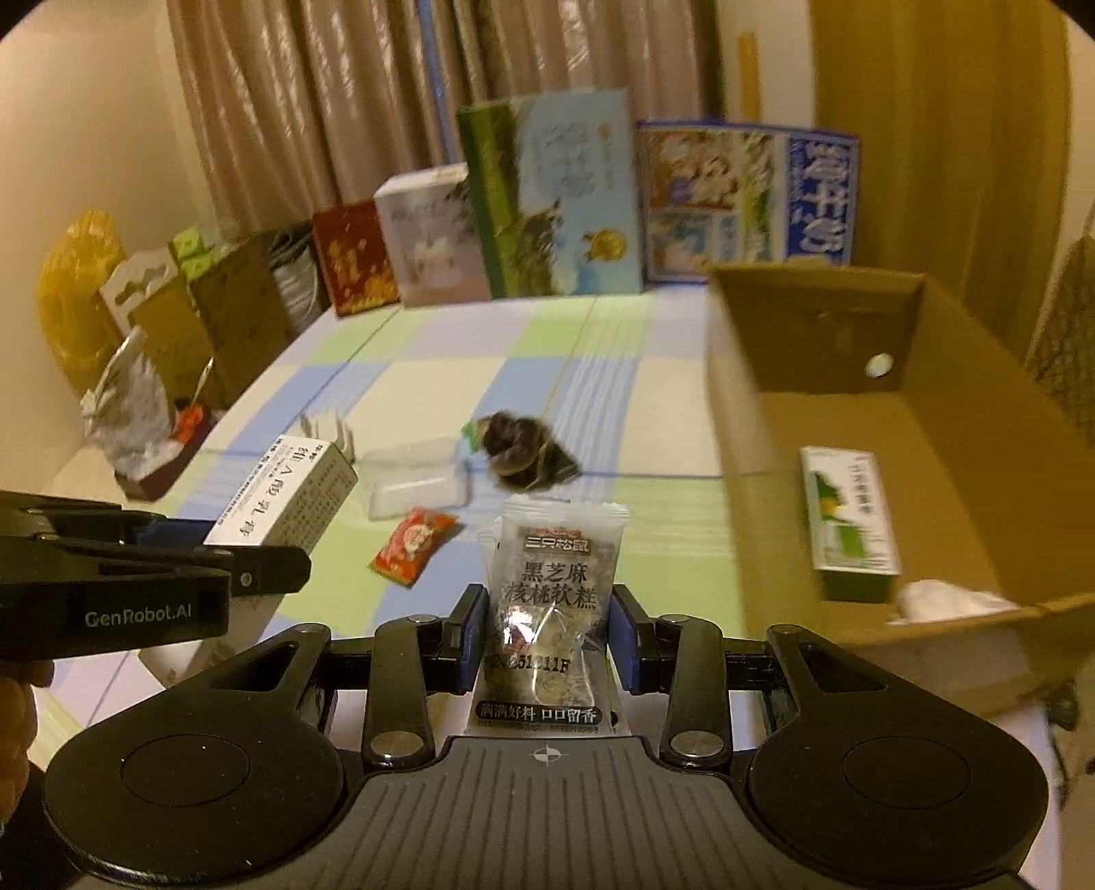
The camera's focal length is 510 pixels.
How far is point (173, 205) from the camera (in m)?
1.436
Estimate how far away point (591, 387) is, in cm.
50.3
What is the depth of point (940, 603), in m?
0.218
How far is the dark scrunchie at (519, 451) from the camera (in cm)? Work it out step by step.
True size ≈ 5.7 cm
Edges: (488, 466), (555, 437)
Apparent size = √((555 - 488)² + (466 - 437)²) = 73 px
Distance = focal length · true size / apparent size = 510 · 5.7 / 73 = 39.8 cm
